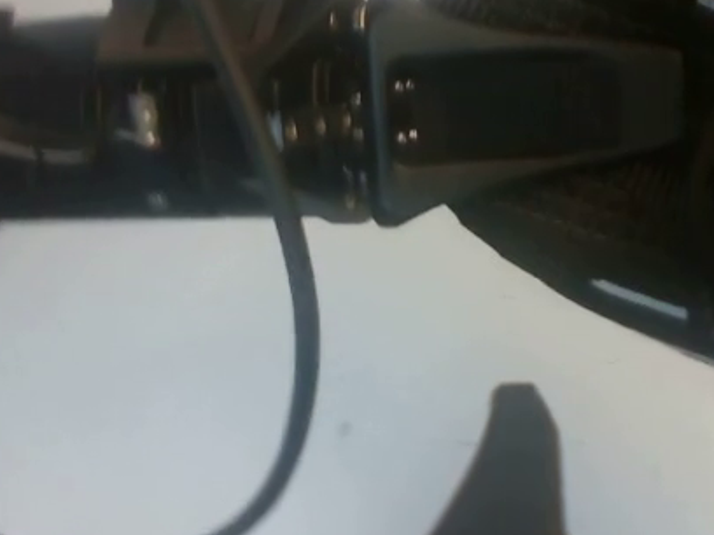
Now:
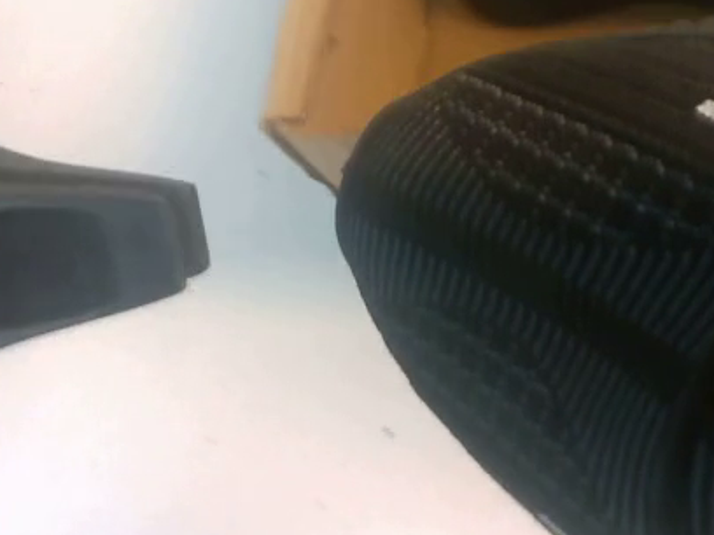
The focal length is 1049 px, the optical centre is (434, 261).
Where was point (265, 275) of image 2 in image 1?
hidden
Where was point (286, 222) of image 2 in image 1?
hidden
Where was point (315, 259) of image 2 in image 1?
hidden
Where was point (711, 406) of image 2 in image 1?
moved
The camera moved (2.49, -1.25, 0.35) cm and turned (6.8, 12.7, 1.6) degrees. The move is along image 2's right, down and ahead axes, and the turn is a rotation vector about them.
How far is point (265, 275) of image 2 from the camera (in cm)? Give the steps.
Same point in image 1: hidden, so can't triangulate
Depth ≈ 56.2 cm
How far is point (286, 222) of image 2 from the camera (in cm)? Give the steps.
Same point in image 1: hidden, so can't triangulate
Depth ≈ 57.0 cm
